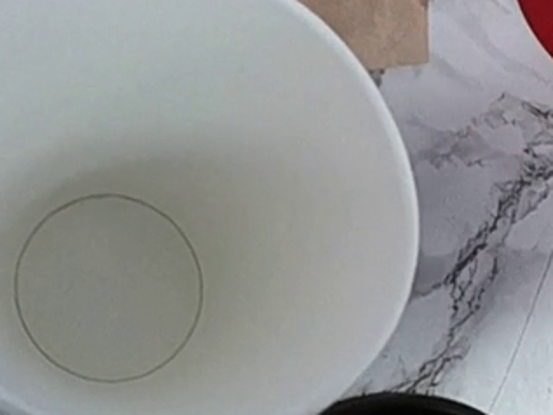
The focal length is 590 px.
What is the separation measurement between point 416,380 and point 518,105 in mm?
172

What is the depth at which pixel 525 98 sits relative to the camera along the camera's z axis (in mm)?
317

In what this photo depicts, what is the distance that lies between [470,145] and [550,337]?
0.106m

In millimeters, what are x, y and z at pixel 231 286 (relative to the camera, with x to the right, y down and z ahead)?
(-13, 23, 171)

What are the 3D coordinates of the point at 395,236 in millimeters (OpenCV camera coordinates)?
(21, 5, 101)

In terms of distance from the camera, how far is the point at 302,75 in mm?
112

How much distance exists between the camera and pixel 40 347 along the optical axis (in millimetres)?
168

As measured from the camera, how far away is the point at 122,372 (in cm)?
17.7

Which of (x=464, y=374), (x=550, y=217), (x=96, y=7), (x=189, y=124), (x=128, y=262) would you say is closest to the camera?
(x=96, y=7)

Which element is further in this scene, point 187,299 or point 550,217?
point 550,217

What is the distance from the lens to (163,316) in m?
0.187

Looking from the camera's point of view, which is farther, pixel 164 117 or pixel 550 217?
pixel 550 217

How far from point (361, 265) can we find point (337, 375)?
2.2 centimetres

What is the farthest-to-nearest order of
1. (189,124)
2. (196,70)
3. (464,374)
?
1. (464,374)
2. (189,124)
3. (196,70)

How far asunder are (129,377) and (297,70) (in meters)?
0.115

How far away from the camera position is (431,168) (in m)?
0.273

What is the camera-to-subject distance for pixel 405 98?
0.281 meters

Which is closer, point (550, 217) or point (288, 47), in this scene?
point (288, 47)

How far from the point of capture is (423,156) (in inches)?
10.75

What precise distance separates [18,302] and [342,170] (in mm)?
115

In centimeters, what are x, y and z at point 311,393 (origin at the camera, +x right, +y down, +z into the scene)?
(0.5, 2.8, 8.7)

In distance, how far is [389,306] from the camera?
0.095 meters
